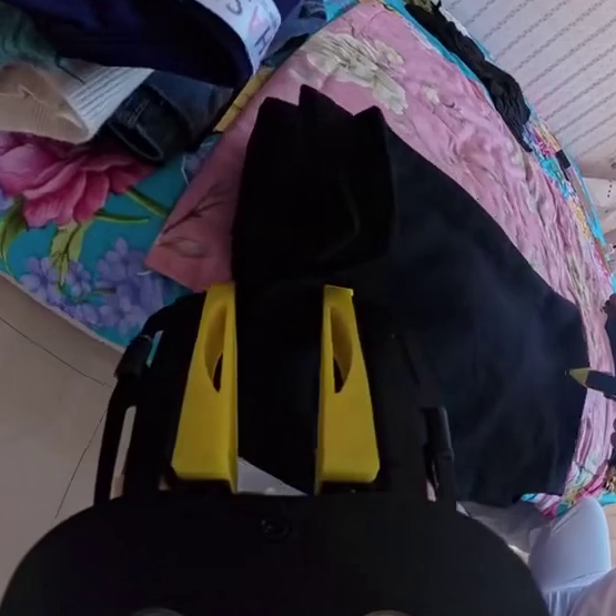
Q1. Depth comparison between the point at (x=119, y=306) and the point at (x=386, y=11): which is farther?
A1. The point at (x=386, y=11)

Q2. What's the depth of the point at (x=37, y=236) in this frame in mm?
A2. 177 mm

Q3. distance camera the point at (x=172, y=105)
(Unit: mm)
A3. 162 mm

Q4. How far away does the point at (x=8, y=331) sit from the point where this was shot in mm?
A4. 559 mm

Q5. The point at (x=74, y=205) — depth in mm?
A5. 176 mm

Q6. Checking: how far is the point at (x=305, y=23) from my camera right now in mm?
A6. 238 mm

